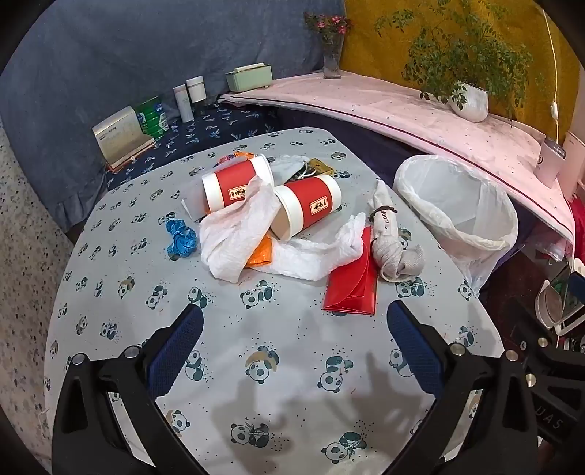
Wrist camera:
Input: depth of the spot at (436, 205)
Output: Its depth is about 44.8 cm.
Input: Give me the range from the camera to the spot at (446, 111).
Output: Its depth is about 57.9 cm.
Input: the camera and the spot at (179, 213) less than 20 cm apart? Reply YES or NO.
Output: NO
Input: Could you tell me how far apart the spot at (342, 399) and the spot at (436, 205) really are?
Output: They're about 46.6 cm apart.
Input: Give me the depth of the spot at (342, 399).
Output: Roughly 15.4 cm.
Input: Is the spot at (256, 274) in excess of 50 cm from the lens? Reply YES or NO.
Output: NO
